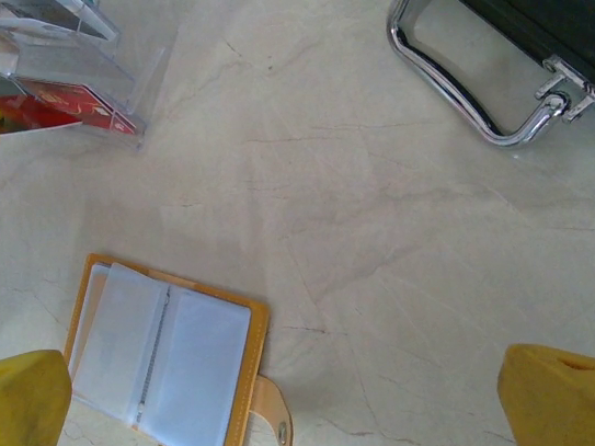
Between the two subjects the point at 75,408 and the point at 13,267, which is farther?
the point at 13,267

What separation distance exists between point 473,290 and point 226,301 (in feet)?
0.460

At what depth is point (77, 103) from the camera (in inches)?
12.15

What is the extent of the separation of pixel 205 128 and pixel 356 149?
11.2 centimetres

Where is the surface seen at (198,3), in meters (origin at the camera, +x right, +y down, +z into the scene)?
(-0.075, -0.166, 0.316)

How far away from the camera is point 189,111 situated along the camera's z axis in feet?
1.001

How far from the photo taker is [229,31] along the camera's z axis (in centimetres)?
29.9

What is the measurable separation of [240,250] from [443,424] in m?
0.145

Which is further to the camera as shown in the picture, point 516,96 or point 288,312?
point 288,312

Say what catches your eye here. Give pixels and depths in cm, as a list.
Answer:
- card holder (166, 367): 27.2 cm

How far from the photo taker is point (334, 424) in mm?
231

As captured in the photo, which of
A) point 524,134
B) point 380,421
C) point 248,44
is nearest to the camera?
point 524,134

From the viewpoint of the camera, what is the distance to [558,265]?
198mm

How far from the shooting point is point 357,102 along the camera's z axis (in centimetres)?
25.0

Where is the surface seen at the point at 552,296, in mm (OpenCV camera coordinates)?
(114, 33, 198)

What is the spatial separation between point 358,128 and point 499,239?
0.311 ft

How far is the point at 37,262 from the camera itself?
35.4 centimetres

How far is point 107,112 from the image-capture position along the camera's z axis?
0.301 meters
